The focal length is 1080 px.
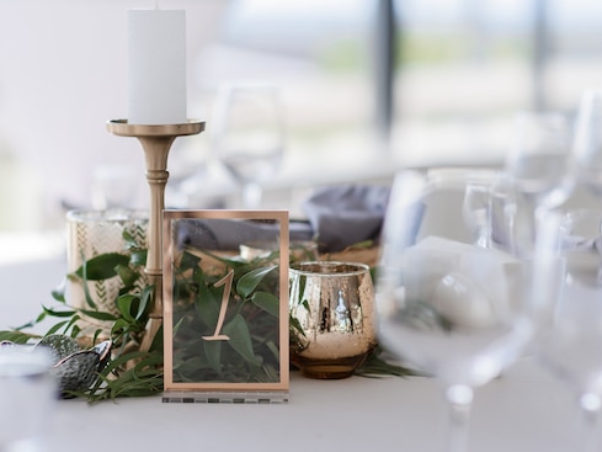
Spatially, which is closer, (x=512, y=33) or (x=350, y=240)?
(x=350, y=240)

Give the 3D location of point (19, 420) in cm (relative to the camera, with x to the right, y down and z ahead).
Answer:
(-17, 12, 66)

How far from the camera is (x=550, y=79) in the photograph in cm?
465

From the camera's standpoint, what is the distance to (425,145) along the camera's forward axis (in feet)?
15.1

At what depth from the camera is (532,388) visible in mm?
1018

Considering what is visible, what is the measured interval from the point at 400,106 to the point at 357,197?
2.64m

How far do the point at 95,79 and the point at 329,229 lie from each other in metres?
1.43

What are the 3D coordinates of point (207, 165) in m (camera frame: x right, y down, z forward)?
(-0.14, -0.09, 1.65)

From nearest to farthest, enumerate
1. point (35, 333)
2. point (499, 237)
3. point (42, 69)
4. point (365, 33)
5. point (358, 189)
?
point (499, 237), point (35, 333), point (358, 189), point (42, 69), point (365, 33)

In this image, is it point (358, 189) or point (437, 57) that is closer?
point (358, 189)

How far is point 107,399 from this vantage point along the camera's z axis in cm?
96

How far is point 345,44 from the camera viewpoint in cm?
424

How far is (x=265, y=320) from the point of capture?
39.4 inches

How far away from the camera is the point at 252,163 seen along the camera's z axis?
1514mm

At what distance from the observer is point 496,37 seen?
455 cm

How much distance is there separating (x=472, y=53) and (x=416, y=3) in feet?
1.80

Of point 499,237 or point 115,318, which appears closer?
point 499,237

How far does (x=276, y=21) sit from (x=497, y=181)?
341 cm

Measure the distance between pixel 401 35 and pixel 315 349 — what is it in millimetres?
3121

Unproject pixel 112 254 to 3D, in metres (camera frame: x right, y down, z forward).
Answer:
(-0.19, 0.03, 1.10)

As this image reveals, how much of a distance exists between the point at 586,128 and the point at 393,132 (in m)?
2.37

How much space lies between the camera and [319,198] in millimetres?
1500

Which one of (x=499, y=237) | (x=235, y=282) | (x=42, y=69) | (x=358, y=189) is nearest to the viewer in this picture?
(x=499, y=237)
